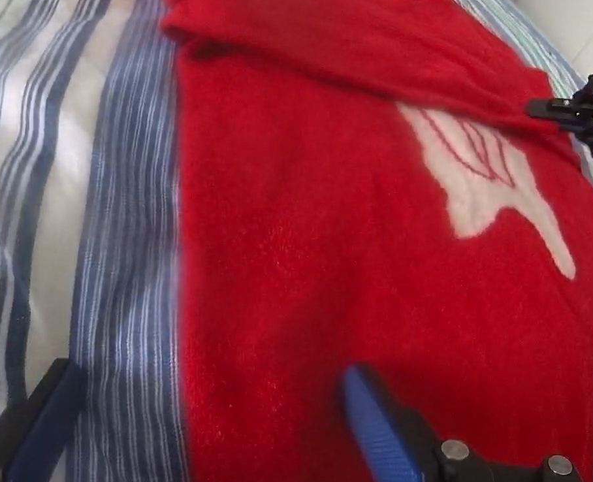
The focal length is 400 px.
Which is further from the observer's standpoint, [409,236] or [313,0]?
[313,0]

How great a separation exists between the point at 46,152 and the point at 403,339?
138 mm

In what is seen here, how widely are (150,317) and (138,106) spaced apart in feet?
0.295

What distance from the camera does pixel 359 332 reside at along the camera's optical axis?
4.93 inches

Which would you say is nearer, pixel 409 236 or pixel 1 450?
pixel 1 450

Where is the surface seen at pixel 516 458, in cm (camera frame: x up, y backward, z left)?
(-8.1, -12.5, -9.1)

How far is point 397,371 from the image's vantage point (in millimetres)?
124

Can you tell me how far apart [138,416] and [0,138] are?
0.109 metres

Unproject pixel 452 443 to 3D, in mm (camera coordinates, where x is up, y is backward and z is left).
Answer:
(-43, -77, -36)

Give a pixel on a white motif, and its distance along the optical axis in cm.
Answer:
(496, 192), 20.6 cm

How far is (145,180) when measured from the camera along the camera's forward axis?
129mm

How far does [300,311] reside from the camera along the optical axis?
12.1 centimetres

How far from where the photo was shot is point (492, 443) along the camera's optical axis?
12.4 cm

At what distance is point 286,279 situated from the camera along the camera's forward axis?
12.6cm

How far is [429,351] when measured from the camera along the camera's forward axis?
0.133m

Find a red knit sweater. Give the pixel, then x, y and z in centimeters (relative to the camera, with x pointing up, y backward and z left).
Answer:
(346,285), at (-1.4, -13.3, -1.7)

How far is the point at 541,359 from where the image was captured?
15.4 centimetres

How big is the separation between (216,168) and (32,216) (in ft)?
0.216

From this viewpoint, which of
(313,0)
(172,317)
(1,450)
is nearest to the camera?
(1,450)
